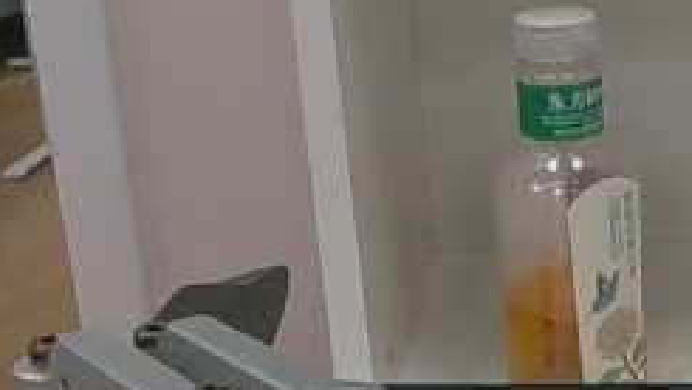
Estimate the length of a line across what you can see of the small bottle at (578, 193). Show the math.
Actual size ~ 6.6 cm
Endpoints: (499, 196), (638, 192)
Size in pixels = sqrt((638 - 499)**2 + (196 - 192)**2) = 139 px
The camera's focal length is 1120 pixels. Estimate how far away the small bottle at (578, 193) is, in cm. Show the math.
Distance = focal length * actual size / size in pixels = 1120 * 6.6 / 139 = 53.2 cm
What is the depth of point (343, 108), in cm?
49.8
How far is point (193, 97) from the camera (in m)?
0.761
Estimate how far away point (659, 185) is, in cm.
74.4
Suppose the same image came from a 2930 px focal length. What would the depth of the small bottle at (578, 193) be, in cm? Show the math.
Distance = focal length * actual size / size in pixels = 2930 * 6.6 / 139 = 139.1 cm
